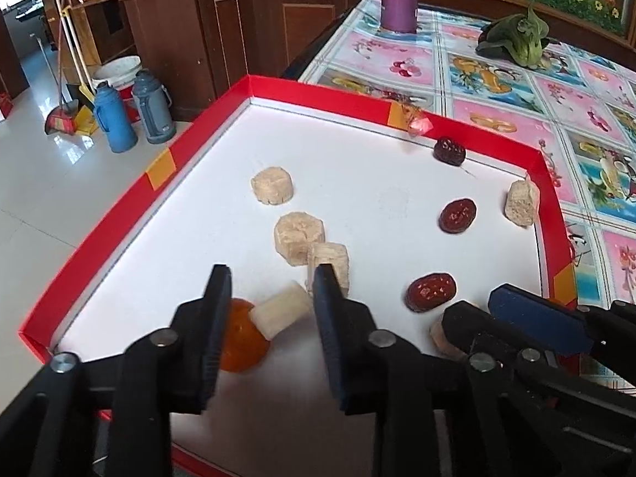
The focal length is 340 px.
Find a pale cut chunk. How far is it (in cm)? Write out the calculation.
Pixel: (281, 315)
Edges: (272, 295), (292, 325)
Size in pixels = sqrt((292 - 272)^2 + (325 - 295)^2) = 36 px
Physical size: about 1.4 cm
Distance from the camera = focal length * physical size / size in pixels = 340 * 1.4 / 36 = 13.2 cm
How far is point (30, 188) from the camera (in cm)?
146.6
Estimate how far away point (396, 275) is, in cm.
17.0
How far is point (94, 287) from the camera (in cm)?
16.9
